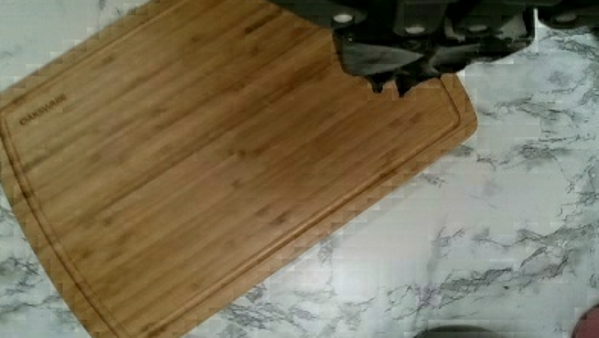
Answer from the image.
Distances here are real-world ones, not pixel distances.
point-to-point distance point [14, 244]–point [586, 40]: 59.7 centimetres
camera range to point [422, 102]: 45.0 centimetres
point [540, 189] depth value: 45.0 centimetres
